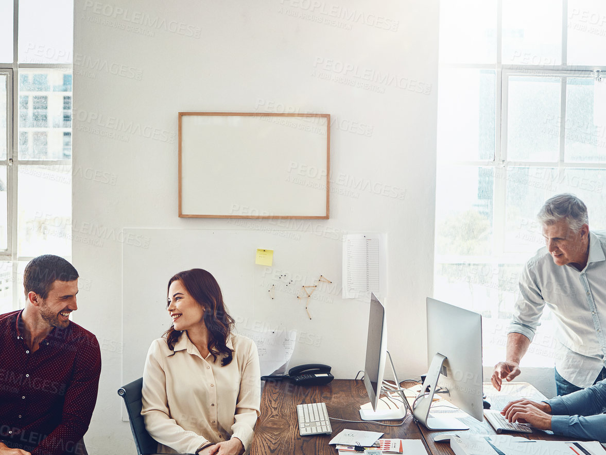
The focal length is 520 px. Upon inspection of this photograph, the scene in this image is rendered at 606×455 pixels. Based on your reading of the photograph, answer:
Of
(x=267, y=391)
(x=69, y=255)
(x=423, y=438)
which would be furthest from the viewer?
(x=69, y=255)

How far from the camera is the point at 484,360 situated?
3001 millimetres

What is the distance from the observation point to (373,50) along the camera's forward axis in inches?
113

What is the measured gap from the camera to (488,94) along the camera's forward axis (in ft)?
10.2

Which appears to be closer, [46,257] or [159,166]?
[46,257]

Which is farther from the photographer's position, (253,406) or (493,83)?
(493,83)

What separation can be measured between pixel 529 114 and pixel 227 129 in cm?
178

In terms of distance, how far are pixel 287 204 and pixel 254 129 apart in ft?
1.48

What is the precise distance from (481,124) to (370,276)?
114 centimetres

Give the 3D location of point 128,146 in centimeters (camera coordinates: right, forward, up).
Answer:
(-96, 283, 45)

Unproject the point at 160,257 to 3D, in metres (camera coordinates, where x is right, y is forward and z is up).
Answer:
(-0.78, 2.81, -0.16)

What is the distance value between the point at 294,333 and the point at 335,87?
1.37 meters

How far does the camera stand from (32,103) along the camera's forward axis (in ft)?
9.85

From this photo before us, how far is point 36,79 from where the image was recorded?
3004 mm

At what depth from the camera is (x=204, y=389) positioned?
214 centimetres

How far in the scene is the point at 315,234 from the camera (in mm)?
2860

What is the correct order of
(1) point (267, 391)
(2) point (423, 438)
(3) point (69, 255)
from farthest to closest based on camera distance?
1. (3) point (69, 255)
2. (1) point (267, 391)
3. (2) point (423, 438)

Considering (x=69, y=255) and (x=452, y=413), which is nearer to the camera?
(x=452, y=413)

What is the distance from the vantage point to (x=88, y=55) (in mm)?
2815

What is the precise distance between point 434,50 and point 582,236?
4.08 ft

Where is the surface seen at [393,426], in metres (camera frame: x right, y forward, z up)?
(0.37, 2.14, -0.82)

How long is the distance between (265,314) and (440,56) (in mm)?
1822

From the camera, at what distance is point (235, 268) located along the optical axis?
2.83 m
